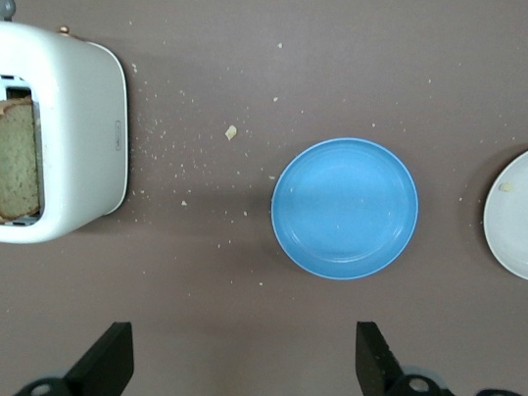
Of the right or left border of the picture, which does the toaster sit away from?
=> Right.
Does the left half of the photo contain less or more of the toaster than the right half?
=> More.
